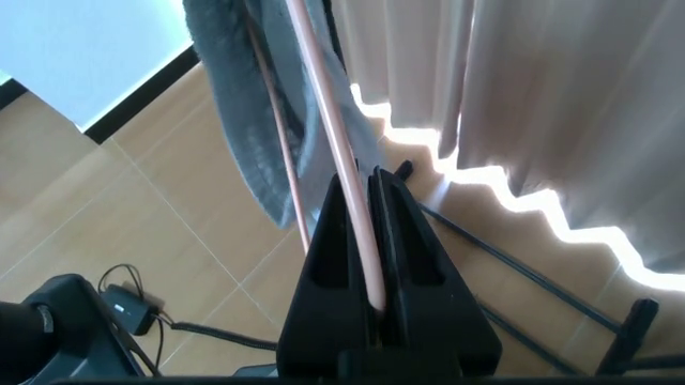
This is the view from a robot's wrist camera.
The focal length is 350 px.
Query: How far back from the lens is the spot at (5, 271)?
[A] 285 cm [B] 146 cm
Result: B
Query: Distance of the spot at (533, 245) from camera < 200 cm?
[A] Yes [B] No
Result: A
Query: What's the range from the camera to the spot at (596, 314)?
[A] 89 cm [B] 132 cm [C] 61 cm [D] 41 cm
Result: A
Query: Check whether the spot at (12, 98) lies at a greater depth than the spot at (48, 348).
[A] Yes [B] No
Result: A
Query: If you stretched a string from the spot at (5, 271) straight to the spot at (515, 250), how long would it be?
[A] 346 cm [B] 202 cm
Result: B
